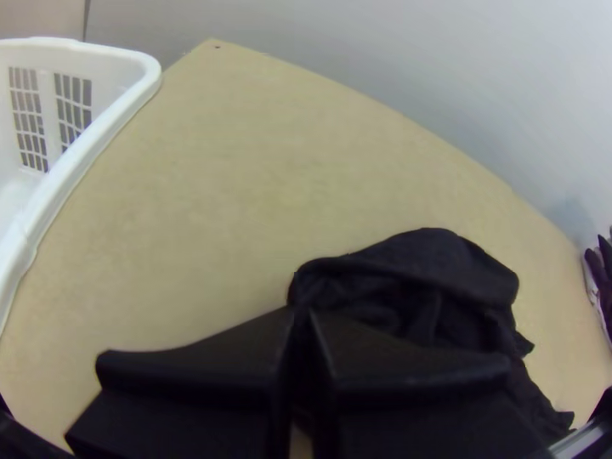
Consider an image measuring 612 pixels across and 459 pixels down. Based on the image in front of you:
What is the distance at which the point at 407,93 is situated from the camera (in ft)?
1.58

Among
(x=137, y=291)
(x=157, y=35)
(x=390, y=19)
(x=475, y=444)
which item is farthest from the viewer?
(x=157, y=35)

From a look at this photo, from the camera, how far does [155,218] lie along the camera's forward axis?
169mm

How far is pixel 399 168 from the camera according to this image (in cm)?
30.6

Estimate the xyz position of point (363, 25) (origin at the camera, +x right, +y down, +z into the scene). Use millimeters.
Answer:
(97, -342, 397)

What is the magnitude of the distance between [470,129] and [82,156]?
0.63 metres

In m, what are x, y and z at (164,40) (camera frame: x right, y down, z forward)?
(-0.276, -0.375, 0.440)

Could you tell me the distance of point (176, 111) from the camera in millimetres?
227

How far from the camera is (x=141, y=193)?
174mm

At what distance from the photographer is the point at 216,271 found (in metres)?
0.17

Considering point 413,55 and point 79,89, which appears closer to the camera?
point 79,89

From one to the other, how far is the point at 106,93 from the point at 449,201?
1.372 feet

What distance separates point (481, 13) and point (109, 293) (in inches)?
23.64

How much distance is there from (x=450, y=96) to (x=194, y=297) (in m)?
0.54

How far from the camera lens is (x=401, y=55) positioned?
428 mm

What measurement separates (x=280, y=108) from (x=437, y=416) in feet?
0.97

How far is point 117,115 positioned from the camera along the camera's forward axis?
184 millimetres

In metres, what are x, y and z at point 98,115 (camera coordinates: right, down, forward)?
(-0.251, -0.141, 0.271)

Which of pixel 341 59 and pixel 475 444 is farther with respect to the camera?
pixel 341 59

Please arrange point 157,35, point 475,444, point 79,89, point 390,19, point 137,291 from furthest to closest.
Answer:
point 157,35, point 390,19, point 79,89, point 137,291, point 475,444

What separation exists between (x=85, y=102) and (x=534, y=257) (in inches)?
26.10

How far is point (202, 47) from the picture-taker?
31.1 centimetres
